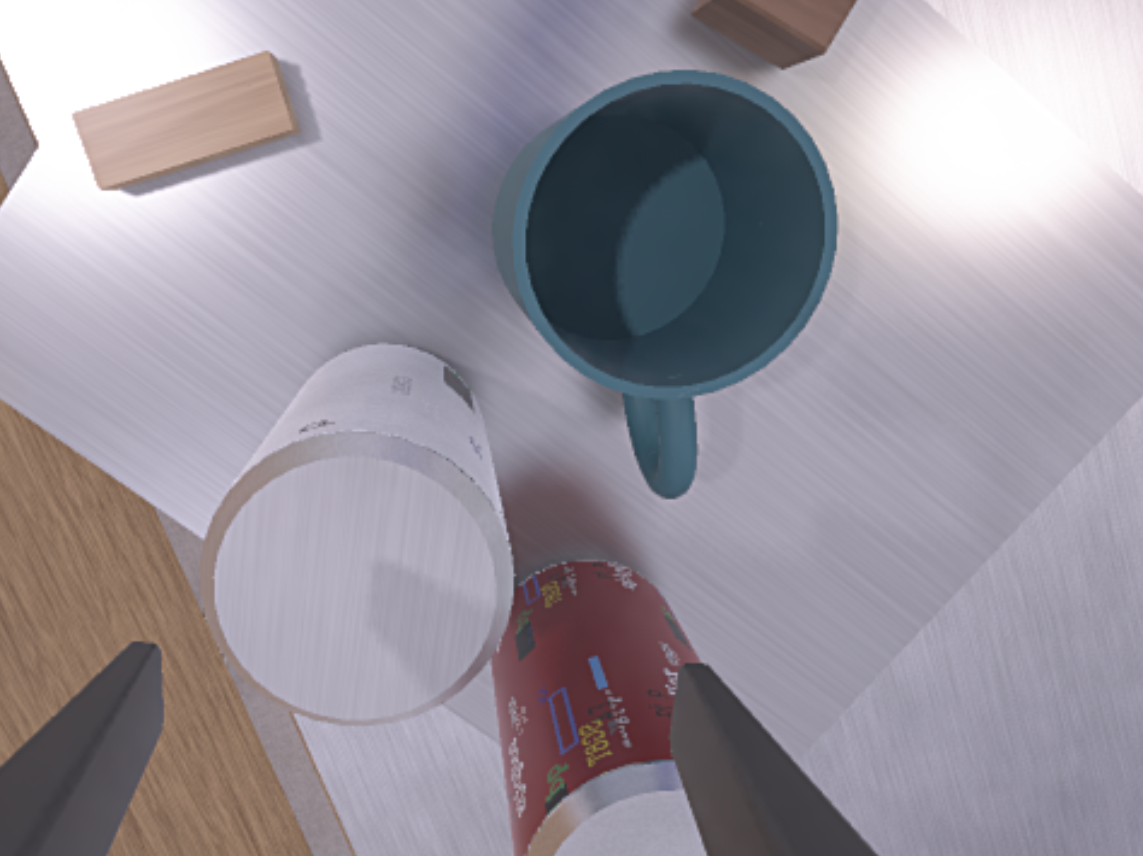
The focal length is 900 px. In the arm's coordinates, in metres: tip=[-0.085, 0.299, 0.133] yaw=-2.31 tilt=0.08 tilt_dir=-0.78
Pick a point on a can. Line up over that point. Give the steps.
Can: pixel (362, 546)
Going straight down, the gripper lands at: (424, 540)
Gap right in the image ≈ -0.012 m
Gap up in the image ≈ -0.002 m
Image right, in the arm's axes = (cos(yaw), sin(yaw)) = (cos(-2.31), sin(-2.31)) = (-0.674, -0.739)
Image up, in the arm's axes = (-sin(yaw), cos(yaw)) = (0.739, -0.674)
Move = gap right * image right + gap up * image up = -0.012 * (-0.674, -0.739) + (-0.002) * (0.739, -0.674) = (0.007, 0.010) m
New position = tip + move = (-0.085, 0.299) + (0.007, 0.010) = (-0.078, 0.309) m
Length of the move = sqrt(0.007^2 + 0.010^2) = 0.012 m
Lined up already (within 0.02 m)? 0.012 < 0.02, so yes
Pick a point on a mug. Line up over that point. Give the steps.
Mug: pixel (669, 247)
Going straight down, the gripper lands at: (424, 540)
Gap right in the image ≈ 0.074 m
Gap up in the image ≈ 0.057 m
Image right, in the arm's axes = (cos(yaw), sin(yaw)) = (cos(-2.31), sin(-2.31)) = (-0.674, -0.739)
Image up, in the arm's axes = (-sin(yaw), cos(yaw)) = (0.739, -0.674)
Move = gap right * image right + gap up * image up = 0.074 * (-0.674, -0.739) + 0.057 * (0.739, -0.674) = (-0.008, -0.093) m
New position = tip + move = (-0.085, 0.299) + (-0.008, -0.093) = (-0.093, 0.206) m
Length of the move = sqrt((-0.008)^2 + (-0.093)^2) = 0.093 m
Lined up already (within 0.02 m)? 0.093 >= 0.02, so no
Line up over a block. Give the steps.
Block: pixel (186, 121)
Going straight down, the gripper lands at: (424, 540)
Gap right in the image ≈ -0.076 m
Gap up in the image ≈ 0.088 m
Image right, in the arm's axes = (cos(yaw), sin(yaw)) = (cos(-2.31), sin(-2.31)) = (-0.674, -0.739)
Image up, in the arm's axes = (-sin(yaw), cos(yaw)) = (0.739, -0.674)
Move = gap right * image right + gap up * image up = -0.076 * (-0.674, -0.739) + 0.088 * (0.739, -0.674) = (0.116, -0.003) m
New position = tip + move = (-0.085, 0.299) + (0.116, -0.003) = (0.031, 0.296) m
Length of the move = sqrt(0.116^2 + (-0.003)^2) = 0.116 m
Lined up already (within 0.02 m)? 0.116 >= 0.02, so no
